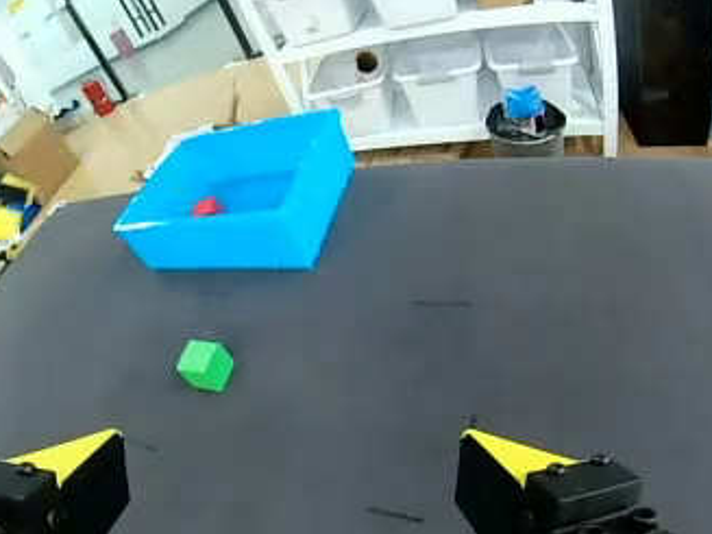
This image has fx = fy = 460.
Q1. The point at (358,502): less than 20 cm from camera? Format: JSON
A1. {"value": false}

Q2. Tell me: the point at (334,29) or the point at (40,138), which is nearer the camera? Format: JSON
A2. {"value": "point at (334,29)"}

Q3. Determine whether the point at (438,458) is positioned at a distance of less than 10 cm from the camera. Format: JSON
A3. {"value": false}

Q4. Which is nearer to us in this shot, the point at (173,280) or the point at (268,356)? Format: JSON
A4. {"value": "point at (268,356)"}

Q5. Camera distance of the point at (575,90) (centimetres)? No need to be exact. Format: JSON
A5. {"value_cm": 140}

